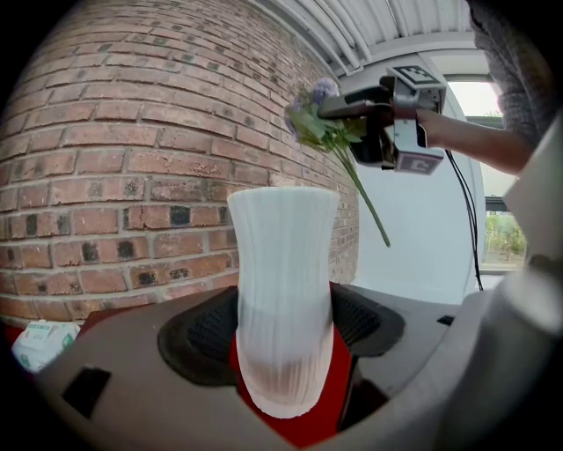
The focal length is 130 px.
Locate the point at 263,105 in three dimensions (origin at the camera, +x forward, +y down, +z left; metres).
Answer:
(0.374, -0.418, 0.069)

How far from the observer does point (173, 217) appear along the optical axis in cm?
23.4

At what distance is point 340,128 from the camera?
0.166 metres

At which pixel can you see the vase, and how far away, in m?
[284, 291], 0.065 m

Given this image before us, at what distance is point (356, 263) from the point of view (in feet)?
3.819

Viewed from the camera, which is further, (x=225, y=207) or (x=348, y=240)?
(x=348, y=240)

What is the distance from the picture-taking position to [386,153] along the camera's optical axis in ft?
0.497

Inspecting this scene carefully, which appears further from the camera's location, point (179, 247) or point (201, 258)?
point (201, 258)

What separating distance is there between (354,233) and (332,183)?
540 mm

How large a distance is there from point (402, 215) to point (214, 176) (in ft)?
4.426

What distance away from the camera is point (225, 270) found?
0.319 meters

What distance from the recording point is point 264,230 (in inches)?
2.44

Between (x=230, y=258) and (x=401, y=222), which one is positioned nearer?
(x=230, y=258)

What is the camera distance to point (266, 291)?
0.066 metres

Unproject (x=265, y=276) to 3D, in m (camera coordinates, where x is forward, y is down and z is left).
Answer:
(0.065, 0.027, 0.009)

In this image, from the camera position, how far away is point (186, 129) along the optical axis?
22.8 cm

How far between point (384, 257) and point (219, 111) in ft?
4.824

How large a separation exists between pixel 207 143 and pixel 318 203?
13.54 inches
